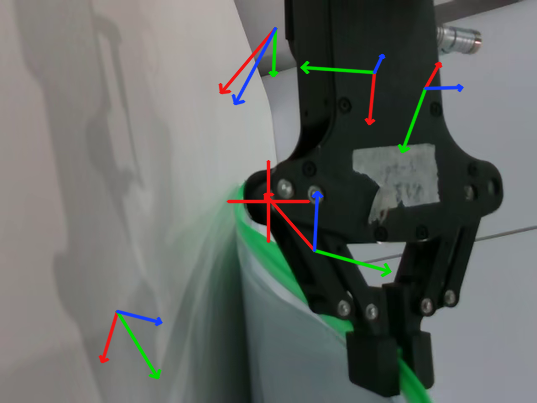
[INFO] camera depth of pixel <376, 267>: 56.3 centimeters.
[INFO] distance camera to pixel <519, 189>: 56.5 centimeters.
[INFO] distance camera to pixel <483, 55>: 66.6 centimeters.
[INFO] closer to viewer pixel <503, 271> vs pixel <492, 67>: Pixel <503, 271>.
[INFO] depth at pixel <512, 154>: 58.7 centimeters.
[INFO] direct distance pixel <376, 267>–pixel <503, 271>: 12.8 centimeters.
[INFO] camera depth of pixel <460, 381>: 49.0 centimeters.
